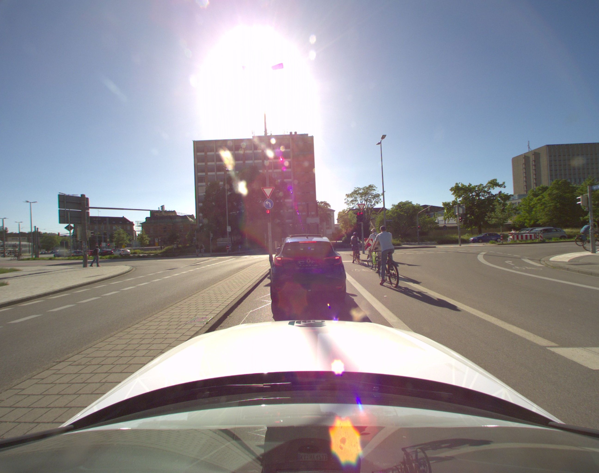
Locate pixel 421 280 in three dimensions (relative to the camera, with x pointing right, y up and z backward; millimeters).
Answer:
(3860, -1481, -7355)

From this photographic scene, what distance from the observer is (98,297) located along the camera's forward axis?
6628 millimetres

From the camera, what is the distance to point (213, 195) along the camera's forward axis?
50447 millimetres

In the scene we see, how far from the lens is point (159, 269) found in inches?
537

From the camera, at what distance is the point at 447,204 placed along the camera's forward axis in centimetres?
4746

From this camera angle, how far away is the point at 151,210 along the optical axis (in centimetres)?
2546

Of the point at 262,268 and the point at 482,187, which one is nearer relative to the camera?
the point at 262,268

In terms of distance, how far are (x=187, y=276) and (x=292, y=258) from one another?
706 cm

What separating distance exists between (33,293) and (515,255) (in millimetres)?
21768

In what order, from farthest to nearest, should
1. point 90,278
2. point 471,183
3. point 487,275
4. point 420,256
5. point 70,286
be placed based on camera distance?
point 471,183
point 420,256
point 90,278
point 70,286
point 487,275

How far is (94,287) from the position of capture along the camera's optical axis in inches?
343

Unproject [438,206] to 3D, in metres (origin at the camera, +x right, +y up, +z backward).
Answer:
(42.70, 9.07, -71.10)

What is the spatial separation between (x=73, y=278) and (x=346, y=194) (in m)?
63.8

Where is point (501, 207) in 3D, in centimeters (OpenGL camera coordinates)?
(3178, 449, -3609)

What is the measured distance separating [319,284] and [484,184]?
57.7 meters

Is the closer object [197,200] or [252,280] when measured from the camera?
[252,280]

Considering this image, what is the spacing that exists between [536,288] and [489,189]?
1988 inches

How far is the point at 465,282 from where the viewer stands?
22.8 ft

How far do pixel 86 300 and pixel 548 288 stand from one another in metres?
12.7

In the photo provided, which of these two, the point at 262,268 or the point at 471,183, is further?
the point at 471,183

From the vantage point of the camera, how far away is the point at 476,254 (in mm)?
14300

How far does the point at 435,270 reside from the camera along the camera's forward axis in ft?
30.7

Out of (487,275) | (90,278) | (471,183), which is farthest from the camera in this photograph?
(471,183)
